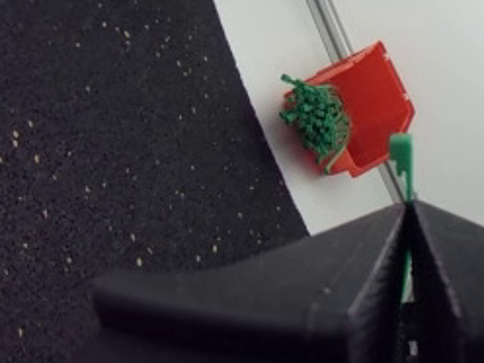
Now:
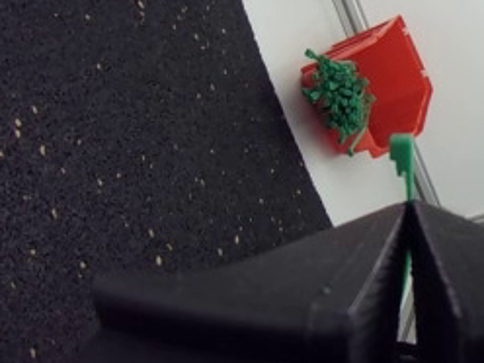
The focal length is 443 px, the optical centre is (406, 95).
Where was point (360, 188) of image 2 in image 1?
[341, 204]
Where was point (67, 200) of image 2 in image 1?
[57, 203]
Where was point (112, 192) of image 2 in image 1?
[98, 198]
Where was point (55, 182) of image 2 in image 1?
[47, 187]
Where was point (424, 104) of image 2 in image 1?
[405, 126]
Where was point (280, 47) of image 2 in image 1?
[262, 74]
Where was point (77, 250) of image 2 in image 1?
[64, 247]
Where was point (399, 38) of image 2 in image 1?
[379, 63]
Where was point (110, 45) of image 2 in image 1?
[98, 70]
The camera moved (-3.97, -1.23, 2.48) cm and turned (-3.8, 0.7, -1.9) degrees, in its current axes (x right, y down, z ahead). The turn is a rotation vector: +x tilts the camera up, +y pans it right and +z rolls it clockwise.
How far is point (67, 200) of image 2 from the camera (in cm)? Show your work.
Match in image 1: (57, 203)
Lens distortion: too large to triangulate
Estimated depth ~ 20.4 cm
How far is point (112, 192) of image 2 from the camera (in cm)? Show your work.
Match in image 1: (98, 198)
Lens distortion: too large to triangulate
Estimated depth ~ 24.1 cm
